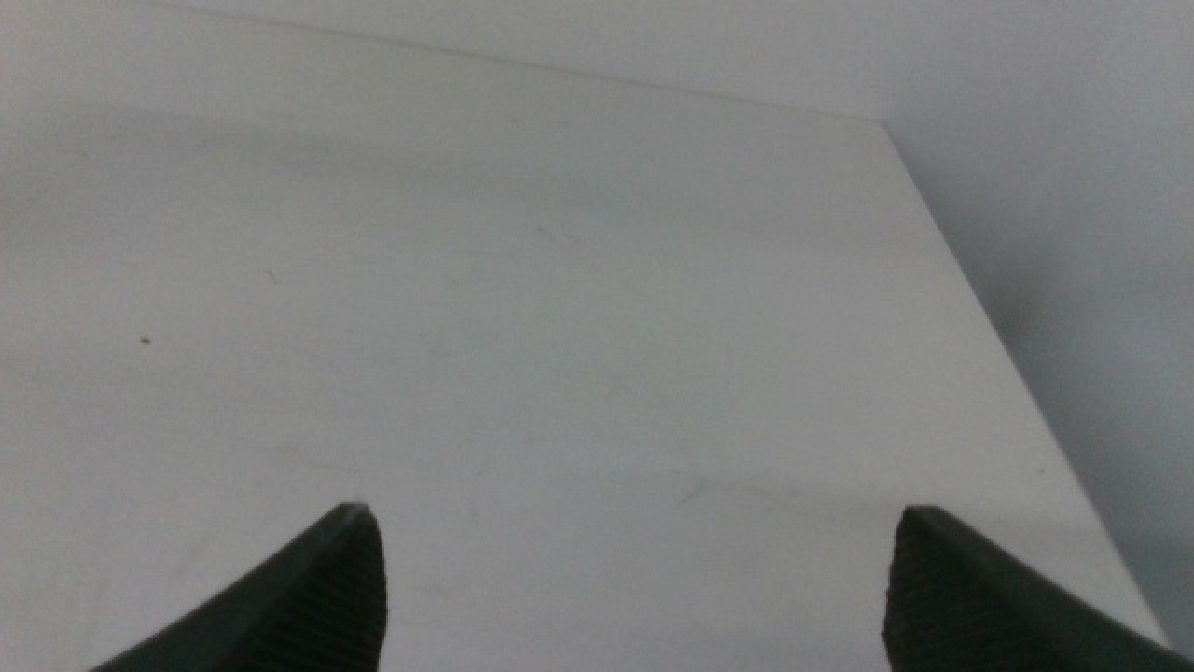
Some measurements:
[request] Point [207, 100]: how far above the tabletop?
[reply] Point [207, 100] is 0.000 m above the tabletop.
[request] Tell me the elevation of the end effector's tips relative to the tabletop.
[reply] The tool tip's height over the tabletop is 0.132 m.
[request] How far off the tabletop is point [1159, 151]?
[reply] Measured up from the tabletop, point [1159, 151] is at 0.055 m.
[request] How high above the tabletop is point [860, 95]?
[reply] Point [860, 95] is 0.017 m above the tabletop.
